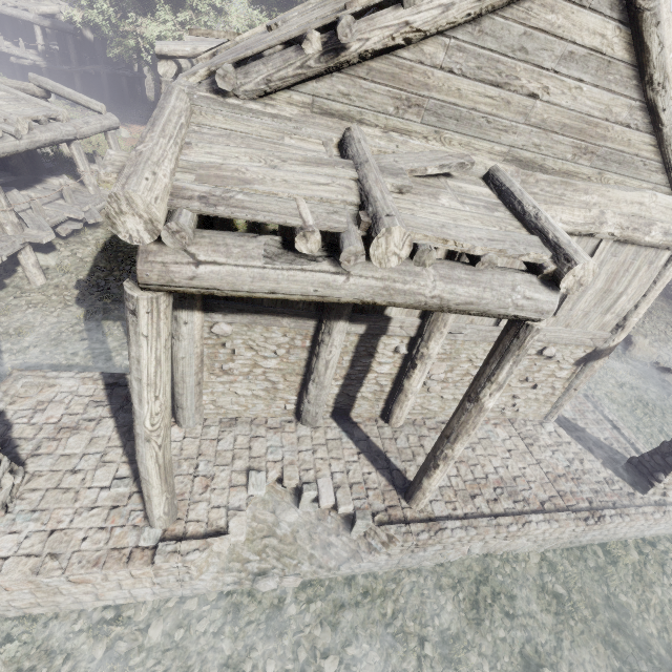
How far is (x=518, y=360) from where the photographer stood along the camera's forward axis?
4504 millimetres

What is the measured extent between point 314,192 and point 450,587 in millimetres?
7769

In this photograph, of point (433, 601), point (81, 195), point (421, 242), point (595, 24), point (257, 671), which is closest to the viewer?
point (421, 242)

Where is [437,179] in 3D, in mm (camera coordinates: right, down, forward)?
(1391, -2155, 4613)

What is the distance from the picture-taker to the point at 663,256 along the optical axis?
673 cm

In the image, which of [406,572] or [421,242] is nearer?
[421,242]

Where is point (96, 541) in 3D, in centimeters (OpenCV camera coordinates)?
(-372, 319, 521)

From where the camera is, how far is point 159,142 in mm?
3111

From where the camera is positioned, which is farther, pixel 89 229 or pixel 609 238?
pixel 89 229

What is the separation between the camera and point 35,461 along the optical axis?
19.5 ft

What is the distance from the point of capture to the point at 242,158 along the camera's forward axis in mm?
3564

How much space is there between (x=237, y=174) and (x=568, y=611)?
386 inches

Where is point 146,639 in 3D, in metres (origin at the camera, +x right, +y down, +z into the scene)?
(-3.09, 4.96, 5.48)

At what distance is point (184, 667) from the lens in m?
5.32

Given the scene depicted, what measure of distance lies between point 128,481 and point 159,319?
428 centimetres

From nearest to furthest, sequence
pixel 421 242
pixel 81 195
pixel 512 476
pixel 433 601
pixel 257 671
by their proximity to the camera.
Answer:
pixel 421 242
pixel 257 671
pixel 433 601
pixel 512 476
pixel 81 195

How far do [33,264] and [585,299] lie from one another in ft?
49.0

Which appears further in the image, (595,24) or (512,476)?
(512,476)

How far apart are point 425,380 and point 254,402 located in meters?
3.94

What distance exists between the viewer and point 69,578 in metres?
4.88

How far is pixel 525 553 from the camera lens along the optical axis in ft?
24.7

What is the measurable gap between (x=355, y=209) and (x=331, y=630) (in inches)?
275

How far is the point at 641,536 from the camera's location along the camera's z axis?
8281 mm
